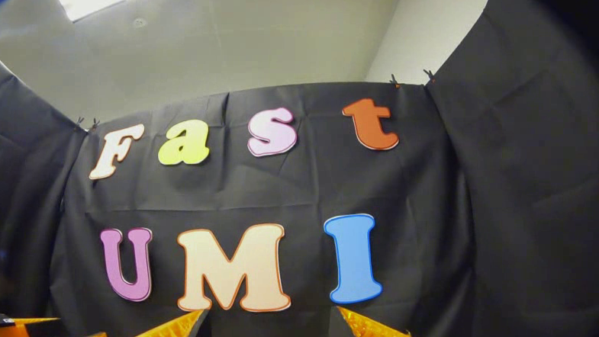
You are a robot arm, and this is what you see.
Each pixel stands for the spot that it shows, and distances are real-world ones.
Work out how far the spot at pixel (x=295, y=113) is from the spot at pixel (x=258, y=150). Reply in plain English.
~0.248 metres
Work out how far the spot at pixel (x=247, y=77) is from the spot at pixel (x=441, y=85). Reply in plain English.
~2.154 metres
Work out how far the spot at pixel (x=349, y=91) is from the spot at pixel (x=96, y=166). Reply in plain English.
~1.263 metres
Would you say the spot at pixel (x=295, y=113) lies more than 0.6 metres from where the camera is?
yes
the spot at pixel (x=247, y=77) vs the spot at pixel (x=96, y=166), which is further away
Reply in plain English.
The spot at pixel (x=247, y=77) sits farther back.
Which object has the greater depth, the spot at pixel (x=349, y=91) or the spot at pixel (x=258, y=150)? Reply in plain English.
The farther one is the spot at pixel (x=349, y=91).
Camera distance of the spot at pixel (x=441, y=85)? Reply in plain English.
About 0.915 metres from the camera.
